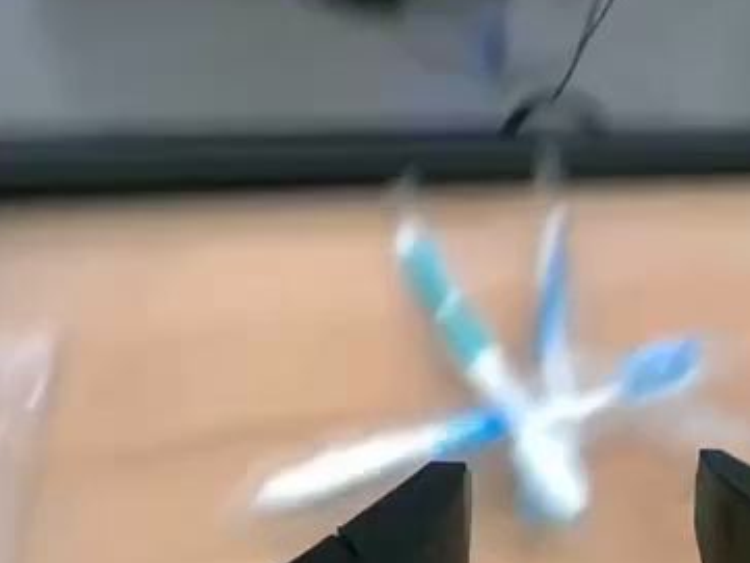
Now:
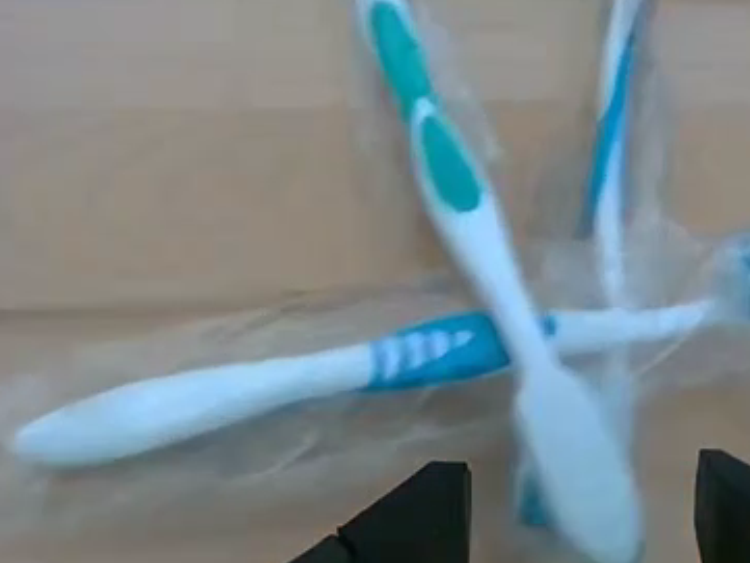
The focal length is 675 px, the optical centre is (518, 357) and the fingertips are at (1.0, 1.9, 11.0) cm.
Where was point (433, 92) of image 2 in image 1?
[452, 291]
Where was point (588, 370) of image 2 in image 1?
[554, 431]
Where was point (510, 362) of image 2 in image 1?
[506, 433]
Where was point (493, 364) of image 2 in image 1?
[496, 432]
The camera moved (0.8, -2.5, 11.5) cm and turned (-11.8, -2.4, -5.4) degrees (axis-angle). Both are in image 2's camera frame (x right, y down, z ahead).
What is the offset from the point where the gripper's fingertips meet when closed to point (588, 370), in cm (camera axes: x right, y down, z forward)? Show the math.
Match in image 1: (554, 431)
Lens distortion: small
Without the rotation = (554, 431) rotated by (11.8, 2.4, 5.4) degrees = (582, 296)
Parallax in y = 296 - 370 = -74 px
Pixels from centre = 296 - 357 = -61 px
Depth = (focal length * move down - pixels from centre * move ahead) / parallax = (675 * (-2.5) - (-61) * 11.5) / (-74) = (-1687.5 - (-701.5)) / (-74) = -986 / (-74) = 13.3 cm
Right of the camera = (x - centre x) * depth / focal length = (588 - 518) * 13.3 / 675 = 1.4 cm
Down from the camera = (y - centre y) * depth / focal length = (370 - 357) * 13.3 / 675 = 0.3 cm
Offset = (right, down, depth) - fingertips = (1.4, 0.3, 13.3) - (1.0, 1.9, 11.0) = (0.4, -1.6, 2.3) cm
If I closed now, would that point be between the fingertips? no
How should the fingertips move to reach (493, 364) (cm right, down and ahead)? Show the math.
Match in image 1: (496, 432)
Lens distortion: small
Without the rotation = (496, 432) rotated by (11.8, 2.4, 5.4) degrees = (524, 292)
Parallax in y = 292 - 364 = -72 px
Pixels from centre = 292 - 357 = -65 px
Depth = (focal length * move down - pixels from centre * move ahead) / parallax = (675 * (-2.5) - (-65) * 11.5) / (-72) = (-1687.5 - (-747.5)) / (-72) = -940 / (-72) = 13.1 cm
Right of the camera = (x - centre x) * depth / focal length = (493 - 518) * 13.1 / 675 = -0.5 cm
Down from the camera = (y - centre y) * depth / focal length = (364 - 357) * 13.1 / 675 = 0.1 cm
Offset = (right, down, depth) - fingertips = (-0.5, 0.1, 13.1) - (1.0, 1.9, 11.0) = (-1.5, -1.8, 2.1) cm
If I closed now, would that point be between the fingertips? no
